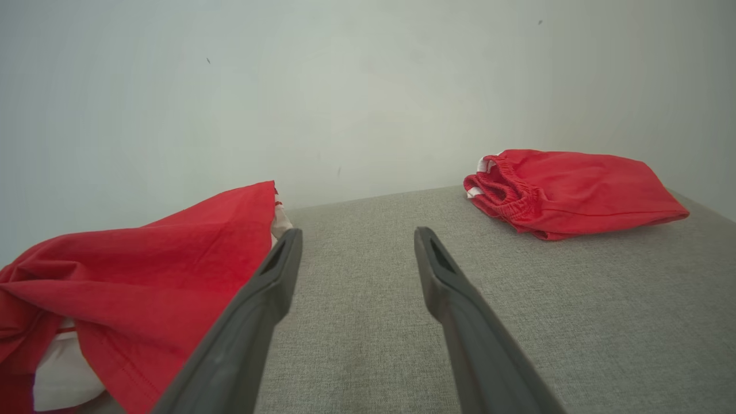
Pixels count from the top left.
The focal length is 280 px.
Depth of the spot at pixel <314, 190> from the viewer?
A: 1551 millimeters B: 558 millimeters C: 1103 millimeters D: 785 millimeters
B: 558 millimeters
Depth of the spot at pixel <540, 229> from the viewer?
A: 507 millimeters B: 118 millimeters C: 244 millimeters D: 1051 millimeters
C: 244 millimeters
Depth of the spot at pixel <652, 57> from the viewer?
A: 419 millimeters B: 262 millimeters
A: 419 millimeters
